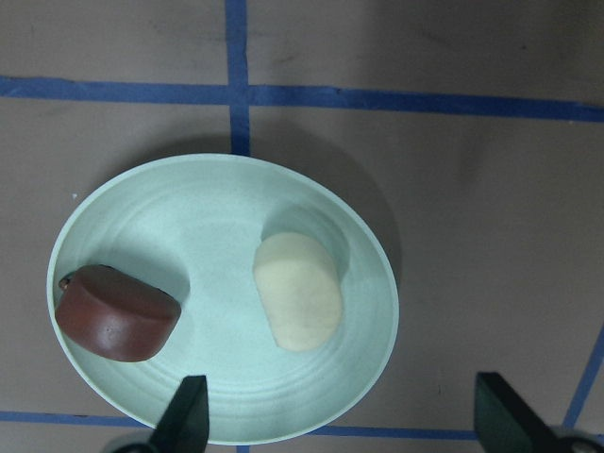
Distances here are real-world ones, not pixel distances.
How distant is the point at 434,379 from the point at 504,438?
7.29 inches

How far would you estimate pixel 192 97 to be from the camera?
22.4 cm

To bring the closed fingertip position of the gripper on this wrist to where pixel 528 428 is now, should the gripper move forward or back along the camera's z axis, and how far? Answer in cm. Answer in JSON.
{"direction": "back", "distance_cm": 4.9}

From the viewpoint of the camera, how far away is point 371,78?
0.219m

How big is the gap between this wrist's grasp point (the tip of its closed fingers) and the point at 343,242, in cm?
10.0

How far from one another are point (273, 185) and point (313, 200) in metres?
0.023

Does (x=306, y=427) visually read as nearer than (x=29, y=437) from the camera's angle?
Yes

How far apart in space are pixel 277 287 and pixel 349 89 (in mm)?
107

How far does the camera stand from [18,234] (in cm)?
25.6

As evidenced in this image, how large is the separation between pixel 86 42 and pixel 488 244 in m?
0.241

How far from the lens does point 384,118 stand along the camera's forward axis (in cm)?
22.7

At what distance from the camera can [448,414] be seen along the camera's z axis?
31.4 centimetres

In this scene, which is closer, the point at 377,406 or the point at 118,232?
the point at 118,232

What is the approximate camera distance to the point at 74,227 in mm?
228

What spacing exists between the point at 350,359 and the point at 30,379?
0.733ft

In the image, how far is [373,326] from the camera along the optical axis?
0.263m

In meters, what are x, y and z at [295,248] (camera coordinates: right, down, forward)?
(-0.005, 0.012, 0.227)

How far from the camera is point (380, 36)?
0.692ft

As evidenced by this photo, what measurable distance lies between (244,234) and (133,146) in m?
0.077

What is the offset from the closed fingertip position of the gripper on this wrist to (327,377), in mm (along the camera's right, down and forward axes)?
(2, 42, 126)

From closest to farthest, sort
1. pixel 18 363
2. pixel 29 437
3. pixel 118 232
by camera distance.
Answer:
pixel 118 232, pixel 18 363, pixel 29 437

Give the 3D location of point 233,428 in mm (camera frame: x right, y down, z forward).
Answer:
(-49, 137, 294)

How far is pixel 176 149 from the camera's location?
0.771ft

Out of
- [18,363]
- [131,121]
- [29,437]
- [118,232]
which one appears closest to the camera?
[131,121]

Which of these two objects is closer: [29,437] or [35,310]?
[35,310]

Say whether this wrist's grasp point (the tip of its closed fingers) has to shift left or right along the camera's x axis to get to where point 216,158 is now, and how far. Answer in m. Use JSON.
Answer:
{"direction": "left", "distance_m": 0.055}

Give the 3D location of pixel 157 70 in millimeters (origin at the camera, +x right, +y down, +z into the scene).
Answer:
(-75, -78, 218)
